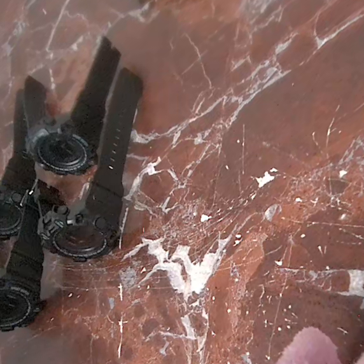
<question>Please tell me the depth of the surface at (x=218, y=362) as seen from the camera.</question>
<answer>Depth: 254 millimeters.</answer>
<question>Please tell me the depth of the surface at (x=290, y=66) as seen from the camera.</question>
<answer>Depth: 299 millimeters.</answer>
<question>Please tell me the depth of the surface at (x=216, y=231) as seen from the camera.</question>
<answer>Depth: 290 millimeters.</answer>
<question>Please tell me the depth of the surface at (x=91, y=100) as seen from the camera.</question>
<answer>Depth: 384 millimeters.</answer>
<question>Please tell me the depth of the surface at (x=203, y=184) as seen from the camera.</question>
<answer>Depth: 312 millimeters.</answer>
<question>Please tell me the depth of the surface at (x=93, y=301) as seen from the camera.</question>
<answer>Depth: 342 millimeters.</answer>
